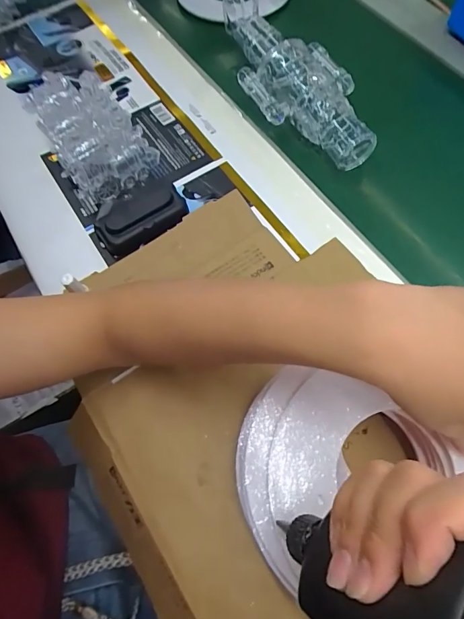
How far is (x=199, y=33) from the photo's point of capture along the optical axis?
66.3cm

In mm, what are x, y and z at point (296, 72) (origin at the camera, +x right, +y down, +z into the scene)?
(81, -295, 492)

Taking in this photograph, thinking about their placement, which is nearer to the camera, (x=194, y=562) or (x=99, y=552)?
(x=194, y=562)

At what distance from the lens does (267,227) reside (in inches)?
18.37

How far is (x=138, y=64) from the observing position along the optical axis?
58.2cm

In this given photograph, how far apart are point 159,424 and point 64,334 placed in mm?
127

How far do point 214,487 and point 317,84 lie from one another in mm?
473

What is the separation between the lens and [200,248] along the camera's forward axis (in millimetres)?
451

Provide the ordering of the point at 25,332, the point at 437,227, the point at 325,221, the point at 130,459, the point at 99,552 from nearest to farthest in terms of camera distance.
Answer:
1. the point at 25,332
2. the point at 130,459
3. the point at 99,552
4. the point at 325,221
5. the point at 437,227

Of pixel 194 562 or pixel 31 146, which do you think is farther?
pixel 31 146

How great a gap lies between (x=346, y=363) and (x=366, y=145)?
0.349 metres

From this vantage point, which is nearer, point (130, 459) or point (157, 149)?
point (130, 459)

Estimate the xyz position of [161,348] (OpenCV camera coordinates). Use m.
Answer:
(-0.056, 0.031, 0.309)

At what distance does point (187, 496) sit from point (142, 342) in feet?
0.484

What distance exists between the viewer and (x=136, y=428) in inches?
14.72

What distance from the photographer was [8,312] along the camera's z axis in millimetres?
302

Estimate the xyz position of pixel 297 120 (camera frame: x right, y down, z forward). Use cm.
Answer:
(8.3, -24.0, 50.2)

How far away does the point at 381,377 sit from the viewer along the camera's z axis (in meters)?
0.214

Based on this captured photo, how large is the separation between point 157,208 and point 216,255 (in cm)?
8.5

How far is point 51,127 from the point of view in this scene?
16.74 inches

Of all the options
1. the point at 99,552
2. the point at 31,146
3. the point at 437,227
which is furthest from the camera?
the point at 437,227

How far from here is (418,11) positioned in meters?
0.616

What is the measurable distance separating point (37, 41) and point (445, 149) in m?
0.642
